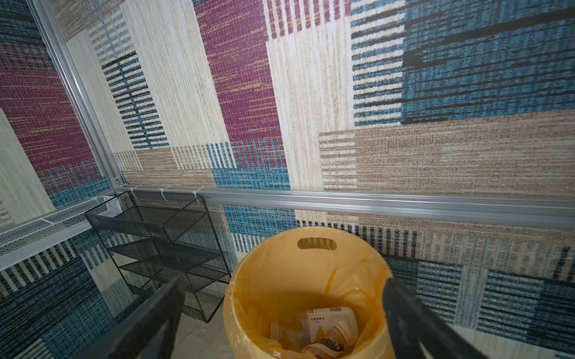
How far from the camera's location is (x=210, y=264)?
67.1 cm

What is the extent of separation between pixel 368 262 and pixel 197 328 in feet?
1.811

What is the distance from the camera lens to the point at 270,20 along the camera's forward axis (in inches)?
13.09

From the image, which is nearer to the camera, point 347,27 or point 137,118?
point 347,27

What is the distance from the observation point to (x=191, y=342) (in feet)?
1.877

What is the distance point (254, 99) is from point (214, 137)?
139 millimetres

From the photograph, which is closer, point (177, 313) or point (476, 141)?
point (177, 313)

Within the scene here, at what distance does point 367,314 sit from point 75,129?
2.986 ft

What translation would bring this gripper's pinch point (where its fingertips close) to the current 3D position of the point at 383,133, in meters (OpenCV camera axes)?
(0.166, -0.118, 0.243)

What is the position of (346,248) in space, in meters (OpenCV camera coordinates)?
(0.131, 0.143, 0.431)

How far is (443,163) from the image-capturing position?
321mm

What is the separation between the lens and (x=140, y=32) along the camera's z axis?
440 mm

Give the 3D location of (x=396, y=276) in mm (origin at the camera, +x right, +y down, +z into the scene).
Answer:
(239, 200, 433)

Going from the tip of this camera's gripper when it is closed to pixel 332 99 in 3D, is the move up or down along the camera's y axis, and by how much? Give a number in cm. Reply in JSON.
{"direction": "up", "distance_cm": 17.4}

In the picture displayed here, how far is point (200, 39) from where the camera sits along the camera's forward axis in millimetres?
392

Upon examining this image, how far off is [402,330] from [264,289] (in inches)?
15.27

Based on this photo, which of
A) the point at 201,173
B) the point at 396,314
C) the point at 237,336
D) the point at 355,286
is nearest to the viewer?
the point at 396,314

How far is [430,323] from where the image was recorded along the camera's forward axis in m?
0.068

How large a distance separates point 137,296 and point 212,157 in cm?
66.8

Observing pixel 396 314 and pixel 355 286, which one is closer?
pixel 396 314

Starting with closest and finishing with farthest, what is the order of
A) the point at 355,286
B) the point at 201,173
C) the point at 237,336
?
1. the point at 237,336
2. the point at 355,286
3. the point at 201,173

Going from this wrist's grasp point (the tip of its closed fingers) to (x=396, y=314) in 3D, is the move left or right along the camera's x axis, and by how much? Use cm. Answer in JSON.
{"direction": "right", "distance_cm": 4.8}

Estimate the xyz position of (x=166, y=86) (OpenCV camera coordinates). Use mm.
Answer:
(-273, -196, 469)

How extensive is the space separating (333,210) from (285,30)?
0.997ft

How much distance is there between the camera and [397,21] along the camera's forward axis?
0.275 m

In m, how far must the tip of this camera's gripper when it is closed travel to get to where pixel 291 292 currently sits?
0.435

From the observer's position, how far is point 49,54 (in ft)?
1.829
